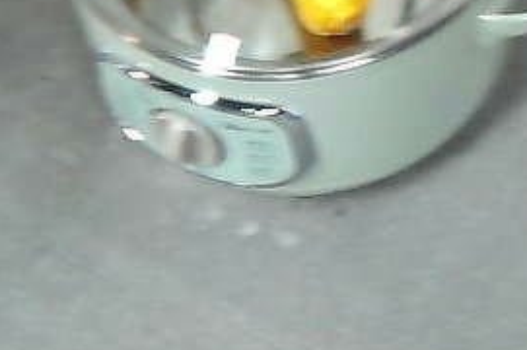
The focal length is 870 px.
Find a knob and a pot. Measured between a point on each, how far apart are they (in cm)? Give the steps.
Knob: at (181, 139), depth ≈ 43.2 cm
Pot: at (216, 80), depth ≈ 39.9 cm
Difference in the image plane ≈ 3.0 cm
Depth difference = 43.2 − 39.9 = 3.3 cm
Total distance = √(difference in the image plane² + depth difference²) = √(3.0² + 3.3²) = 4.5 cm
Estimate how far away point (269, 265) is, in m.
0.50
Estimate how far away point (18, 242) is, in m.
0.52
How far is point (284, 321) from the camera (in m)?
0.48
